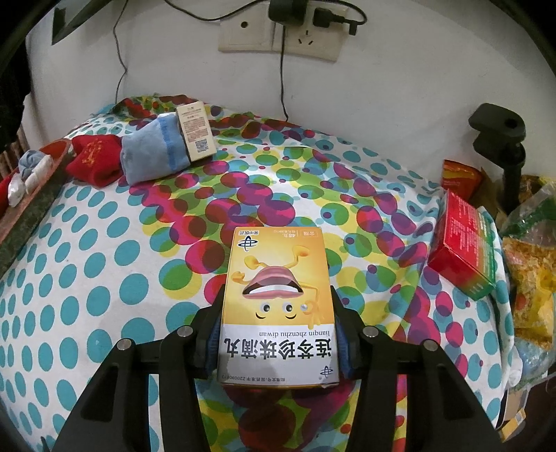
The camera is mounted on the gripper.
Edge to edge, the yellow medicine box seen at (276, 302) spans 1.9 in.
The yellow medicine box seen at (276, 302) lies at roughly 3.6 in from the camera.
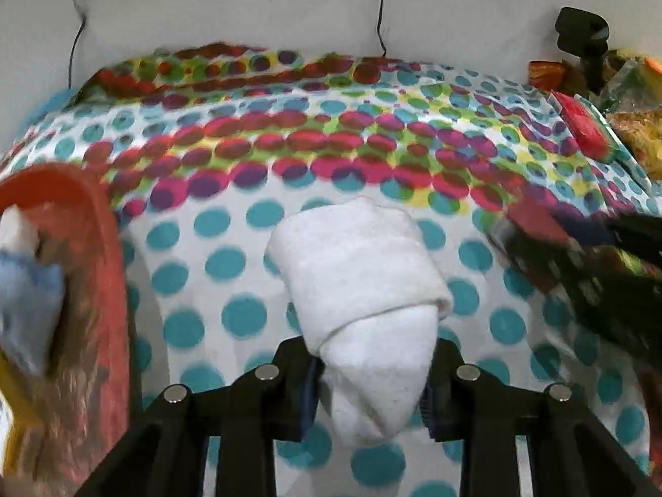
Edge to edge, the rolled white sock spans 1.7 in.
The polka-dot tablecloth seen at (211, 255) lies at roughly 6.3 in from the camera.
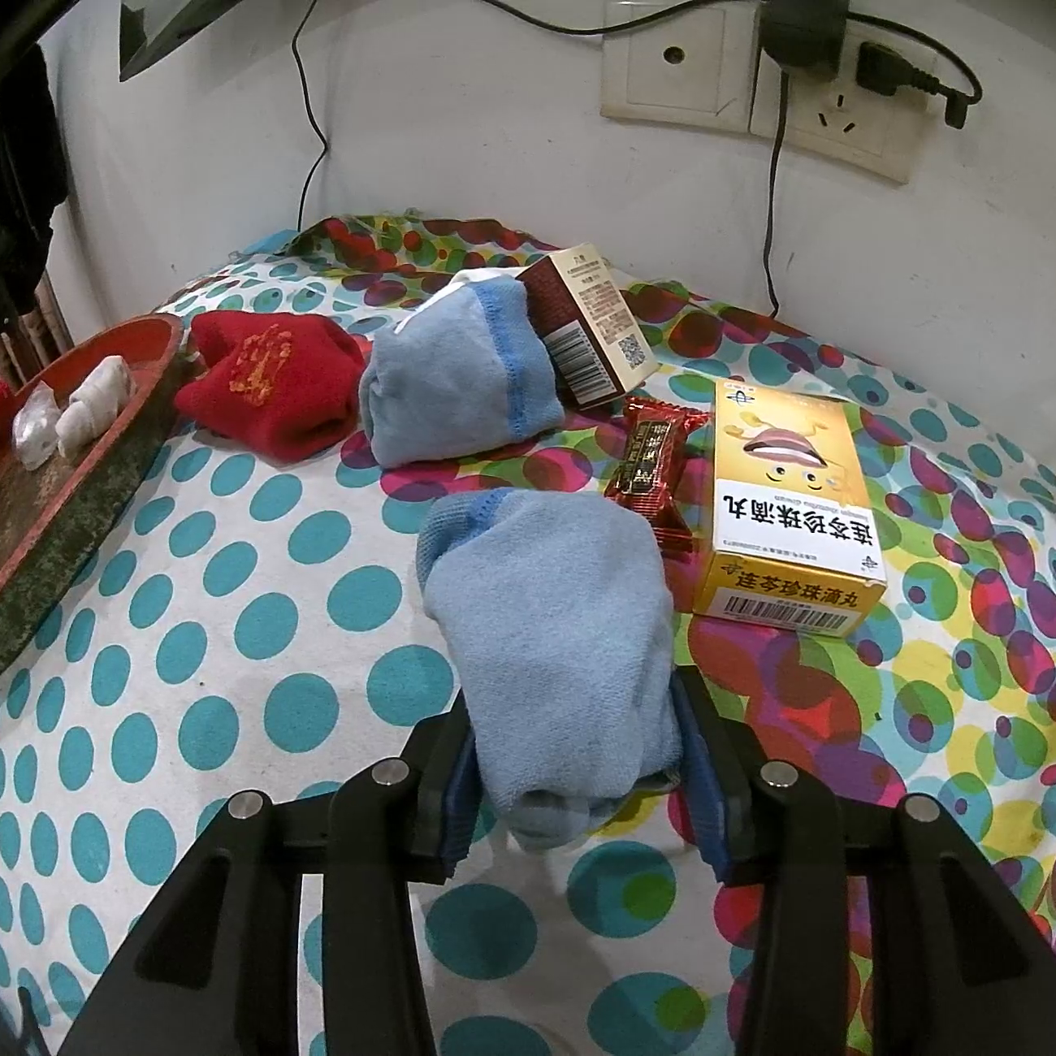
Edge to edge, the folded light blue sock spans 1.8 in.
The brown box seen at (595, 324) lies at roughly 6.6 in from the camera.
